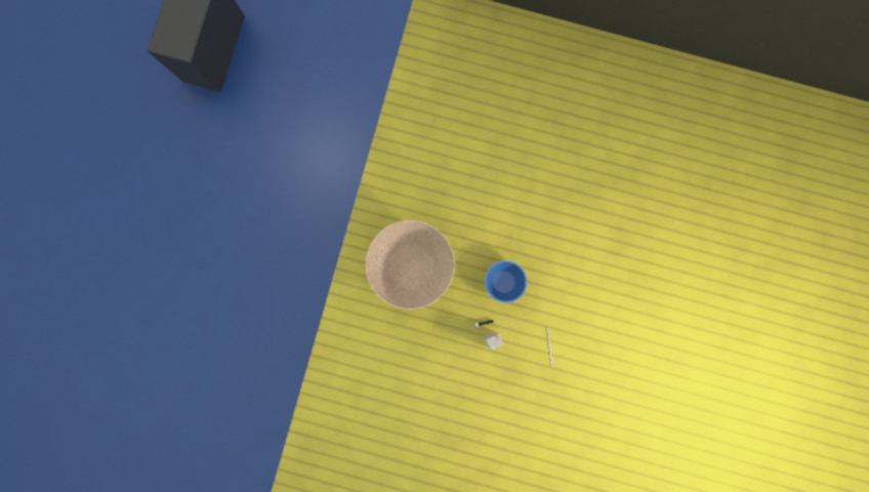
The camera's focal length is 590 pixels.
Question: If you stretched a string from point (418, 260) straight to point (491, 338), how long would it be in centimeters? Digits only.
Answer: 22

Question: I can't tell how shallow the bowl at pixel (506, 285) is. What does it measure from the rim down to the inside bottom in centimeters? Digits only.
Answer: 4

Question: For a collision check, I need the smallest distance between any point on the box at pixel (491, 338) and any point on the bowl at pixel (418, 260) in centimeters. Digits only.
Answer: 12

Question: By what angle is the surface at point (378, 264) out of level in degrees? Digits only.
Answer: 63

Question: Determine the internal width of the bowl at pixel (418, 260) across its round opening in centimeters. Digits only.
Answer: 17

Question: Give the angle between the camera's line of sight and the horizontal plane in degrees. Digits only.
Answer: 85

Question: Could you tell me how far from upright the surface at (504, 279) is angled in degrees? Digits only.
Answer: 90

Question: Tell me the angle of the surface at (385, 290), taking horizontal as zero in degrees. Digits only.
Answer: 66

